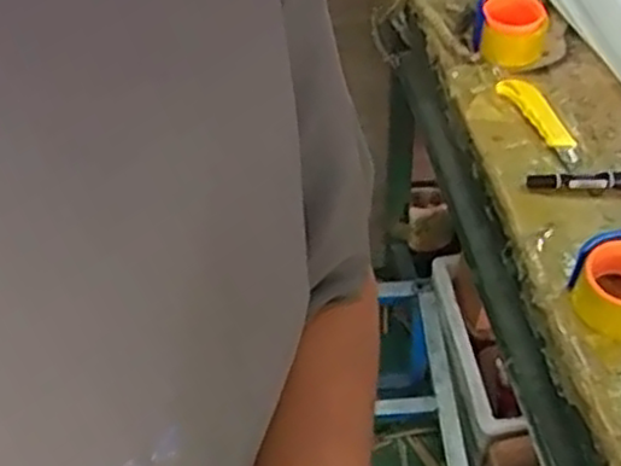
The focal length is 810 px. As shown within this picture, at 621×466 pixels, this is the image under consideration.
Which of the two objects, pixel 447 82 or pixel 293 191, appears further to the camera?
pixel 447 82

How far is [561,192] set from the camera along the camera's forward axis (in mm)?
911

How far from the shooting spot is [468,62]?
41.88 inches

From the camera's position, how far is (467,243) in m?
1.087

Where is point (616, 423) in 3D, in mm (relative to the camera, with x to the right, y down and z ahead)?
(274, 170, 726)

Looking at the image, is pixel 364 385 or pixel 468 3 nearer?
pixel 364 385

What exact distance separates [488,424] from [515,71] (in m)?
0.621

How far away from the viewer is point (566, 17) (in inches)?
43.99

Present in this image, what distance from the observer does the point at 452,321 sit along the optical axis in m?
1.515

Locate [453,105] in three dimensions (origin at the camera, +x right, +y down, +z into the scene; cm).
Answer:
(18.6, -16.4, 104.7)

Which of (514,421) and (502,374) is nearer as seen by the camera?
(514,421)

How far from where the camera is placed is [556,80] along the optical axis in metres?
1.044

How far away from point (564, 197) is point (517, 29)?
0.269 m

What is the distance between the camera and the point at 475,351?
1.508 metres

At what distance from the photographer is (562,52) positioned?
110.2 cm

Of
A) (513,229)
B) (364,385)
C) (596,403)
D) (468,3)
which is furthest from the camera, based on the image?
(468,3)

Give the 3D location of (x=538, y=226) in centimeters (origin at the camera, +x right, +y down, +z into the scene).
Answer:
(24.8, -0.7, 88.2)

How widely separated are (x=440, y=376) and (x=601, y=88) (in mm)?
473

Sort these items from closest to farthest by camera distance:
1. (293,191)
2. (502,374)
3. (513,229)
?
(293,191) → (513,229) → (502,374)

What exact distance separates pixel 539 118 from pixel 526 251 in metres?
0.202

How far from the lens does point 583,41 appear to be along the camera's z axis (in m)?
1.081

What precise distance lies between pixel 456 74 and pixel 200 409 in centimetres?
85.6

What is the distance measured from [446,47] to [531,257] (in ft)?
1.203
